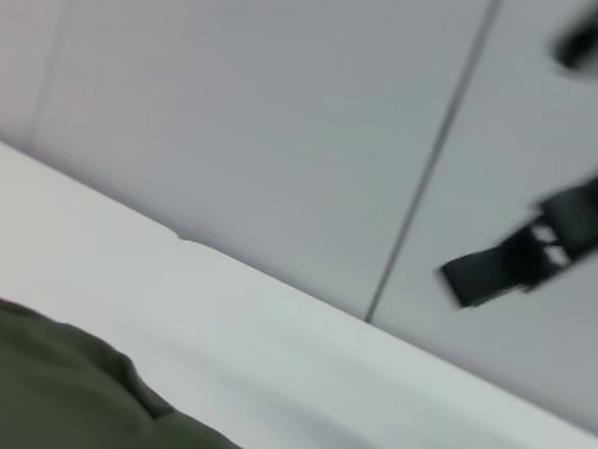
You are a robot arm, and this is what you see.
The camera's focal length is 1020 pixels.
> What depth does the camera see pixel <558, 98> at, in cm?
80.8 centimeters
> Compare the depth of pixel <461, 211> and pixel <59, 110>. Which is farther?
pixel <59, 110>
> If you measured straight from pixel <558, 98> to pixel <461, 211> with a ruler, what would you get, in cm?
11.6 centimeters
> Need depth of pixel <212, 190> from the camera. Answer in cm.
91.4 centimeters
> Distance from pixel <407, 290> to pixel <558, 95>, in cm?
19.7 centimeters
